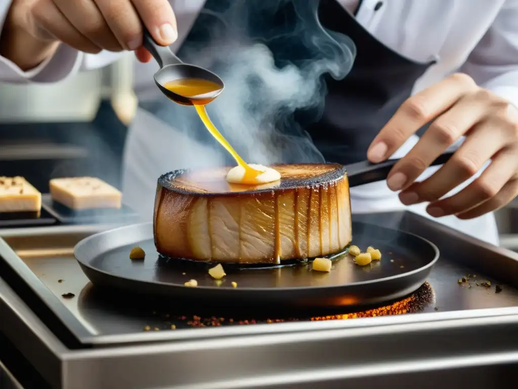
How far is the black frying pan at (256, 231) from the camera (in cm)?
62.6
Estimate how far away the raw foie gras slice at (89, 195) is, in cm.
92.0
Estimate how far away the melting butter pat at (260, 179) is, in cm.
67.4
